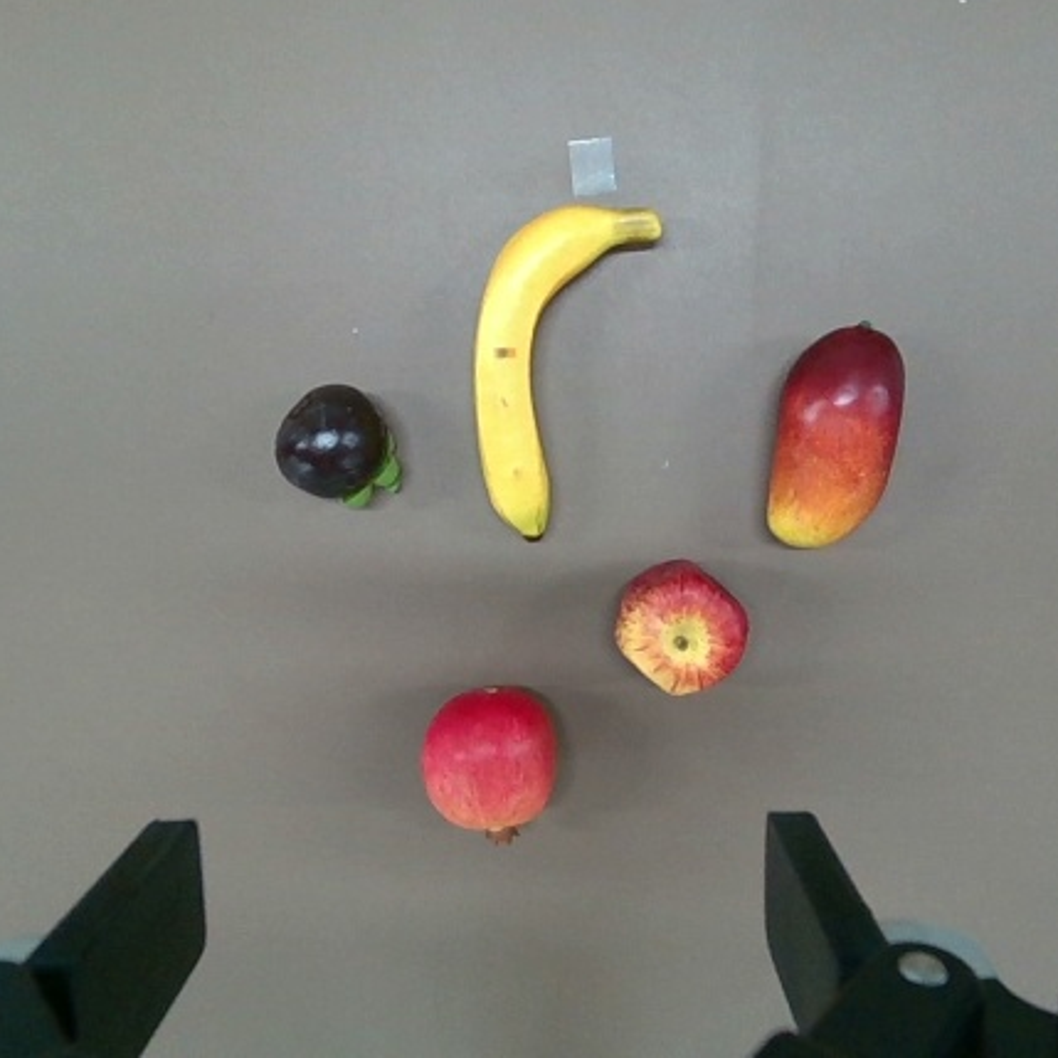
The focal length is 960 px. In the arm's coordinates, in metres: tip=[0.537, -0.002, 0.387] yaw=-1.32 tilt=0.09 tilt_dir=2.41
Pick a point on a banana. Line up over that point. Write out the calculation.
Banana: at (568, 237)
Going straight down, the gripper lands at: (582, 491)
Gap right in the picture ≈ -0.005 m
Gap up in the picture ≈ 0.141 m
Picture right, in the arm's axes = (cos(yaw), sin(yaw)) = (cos(-1.32), sin(-1.32)) = (0.248, -0.969)
Picture up, in the arm's axes = (-sin(yaw), cos(yaw)) = (0.969, 0.248)
Move = gap right × picture right + gap up × picture up = -0.005 × (0.248, -0.969) + 0.141 × (0.969, 0.248) = (0.135, 0.040) m
Goal = tip + move = (0.537, -0.002) + (0.135, 0.040) = (0.672, 0.038) m
Distance to move = √(0.135² + 0.040²) = 0.141 m
Already lined up (within 0.02 m)? 0.141 ≥ 0.02, so no
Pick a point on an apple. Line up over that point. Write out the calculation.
Apple: at (681, 627)
Going straight down, the gripper lands at: (582, 491)
Gap right in the picture ≈ 0.053 m
Gap up in the picture ≈ -0.063 m
Picture right, in the arm's axes = (cos(yaw), sin(yaw)) = (cos(-1.32), sin(-1.32)) = (0.248, -0.969)
Picture up, in the arm's axes = (-sin(yaw), cos(yaw)) = (0.969, 0.248)
Move = gap right × picture right + gap up × picture up = 0.053 × (0.248, -0.969) + (-0.063) × (0.969, 0.248) = (-0.048, -0.067) m
Goal = tip + move = (0.537, -0.002) + (-0.048, -0.067) = (0.489, -0.069) m
Distance to move = √((-0.048)² + (-0.067)²) = 0.082 m
Already lined up (within 0.02 m)? 0.082 ≥ 0.02, so no
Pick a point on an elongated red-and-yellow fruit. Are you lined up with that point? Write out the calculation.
Elongated red-and-yellow fruit: at (842, 405)
Going straight down, the gripper lands at: (582, 491)
Gap right in the picture ≈ 0.134 m
Gap up in the picture ≈ 0.052 m
Picture right, in the arm's axes = (cos(yaw), sin(yaw)) = (cos(-1.32), sin(-1.32)) = (0.248, -0.969)
Picture up, in the arm's axes = (-sin(yaw), cos(yaw)) = (0.969, 0.248)
Move = gap right × picture right + gap up × picture up = 0.134 × (0.248, -0.969) + 0.052 × (0.969, 0.248) = (0.084, -0.117) m
Goal = tip + move = (0.537, -0.002) + (0.084, -0.117) = (0.621, -0.119) m
Distance to move = √(0.084² + (-0.117)²) = 0.144 m
Lined up (within 0.02 m)? 0.144 ≥ 0.02, so no
